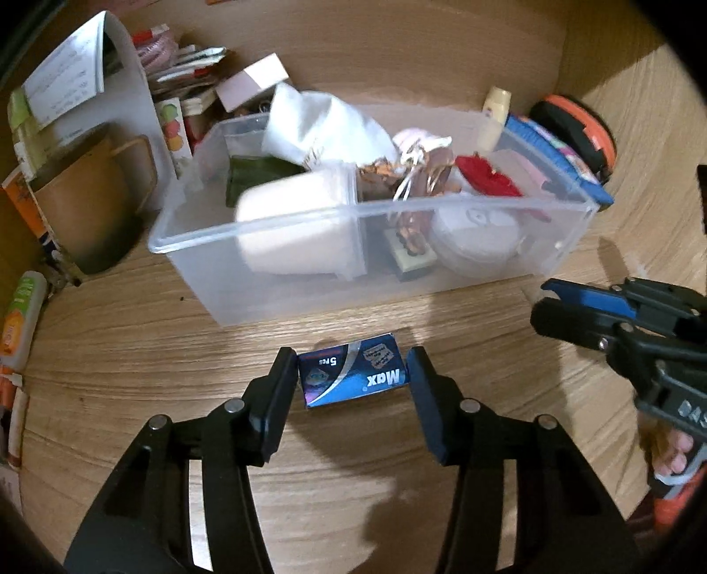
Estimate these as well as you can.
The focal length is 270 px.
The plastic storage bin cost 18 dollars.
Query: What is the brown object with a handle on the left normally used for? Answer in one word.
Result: Drinking
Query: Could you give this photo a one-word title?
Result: Grasping
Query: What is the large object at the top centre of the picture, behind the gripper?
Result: It is a clear plastic bin filled with assorted items.
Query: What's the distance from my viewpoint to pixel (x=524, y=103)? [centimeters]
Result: Approximately 30.3 cm
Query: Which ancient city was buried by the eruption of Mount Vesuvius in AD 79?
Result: The Roman city of Pompeii was buried by the eruption.
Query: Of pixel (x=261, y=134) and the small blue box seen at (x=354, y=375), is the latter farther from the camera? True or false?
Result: False
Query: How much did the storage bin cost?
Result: 18 dollars
